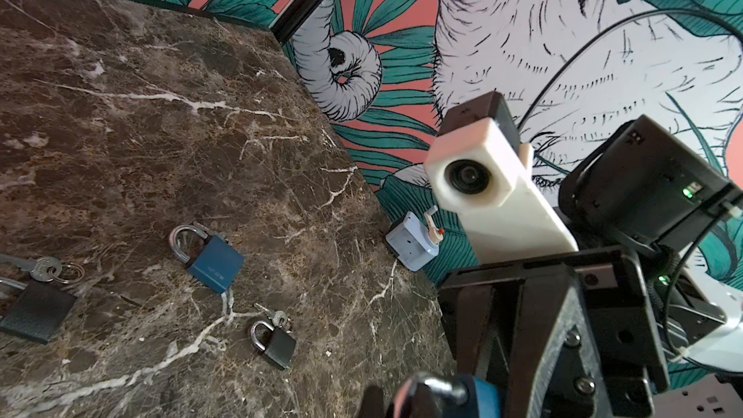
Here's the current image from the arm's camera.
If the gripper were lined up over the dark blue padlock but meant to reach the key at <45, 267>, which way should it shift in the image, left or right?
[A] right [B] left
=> B
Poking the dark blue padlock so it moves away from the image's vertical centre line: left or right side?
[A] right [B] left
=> A
